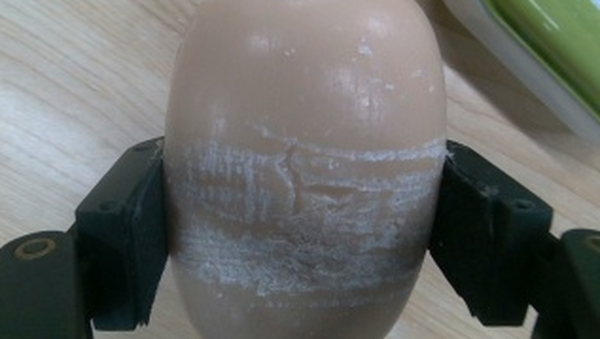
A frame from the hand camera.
Question: Give an estimate of the distance between the point at (241, 224) and the peach-coloured oval soap bar @ (303, 161). (Unit: millimeters)
Answer: 16

Question: Can you tell if the point at (19, 52) is closer to the camera than the peach-coloured oval soap bar @ (303, 161)?
Answer: no

Question: Is the point at (559, 177) in front of the point at (483, 319), as seen from the camera?
Answer: no

Question: Give me the depth of the point at (470, 250). (Unit: millimeters)
Answer: 79

Question: Measure the straight-line distance from the point at (559, 177) to the point at (19, 88). (Unit: millimeters)
Answer: 174

